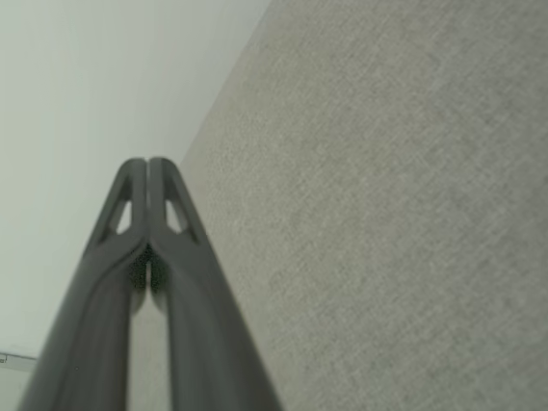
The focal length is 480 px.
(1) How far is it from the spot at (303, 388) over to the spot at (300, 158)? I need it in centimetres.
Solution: Roughly 11.9 centimeters
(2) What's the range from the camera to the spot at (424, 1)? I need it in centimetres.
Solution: Roughly 23.1 centimeters
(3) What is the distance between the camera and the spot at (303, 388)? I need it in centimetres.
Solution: Roughly 24.1 centimeters
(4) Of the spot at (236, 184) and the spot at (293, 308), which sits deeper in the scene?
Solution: The spot at (236, 184)
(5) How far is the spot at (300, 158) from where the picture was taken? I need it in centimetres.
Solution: Roughly 28.4 centimeters
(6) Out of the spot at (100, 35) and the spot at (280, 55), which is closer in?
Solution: The spot at (280, 55)
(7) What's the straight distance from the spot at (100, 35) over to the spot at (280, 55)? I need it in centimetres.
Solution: Roughly 34.6 centimeters
